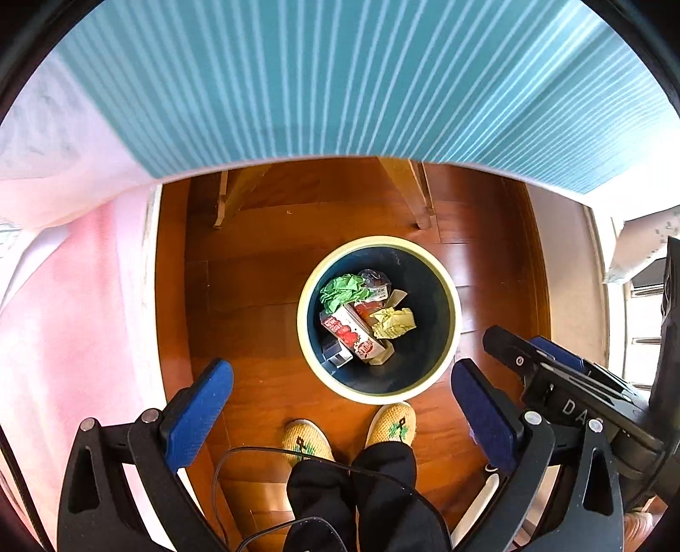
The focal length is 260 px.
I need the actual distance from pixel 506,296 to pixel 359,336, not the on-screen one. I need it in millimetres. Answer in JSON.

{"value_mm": 483}

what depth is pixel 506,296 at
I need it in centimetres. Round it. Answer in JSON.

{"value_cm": 64}

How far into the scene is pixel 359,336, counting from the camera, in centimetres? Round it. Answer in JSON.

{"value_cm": 46}

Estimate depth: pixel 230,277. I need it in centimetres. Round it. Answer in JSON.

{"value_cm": 56}

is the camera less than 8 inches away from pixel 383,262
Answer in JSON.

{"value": false}

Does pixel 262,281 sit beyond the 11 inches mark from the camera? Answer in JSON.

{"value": true}

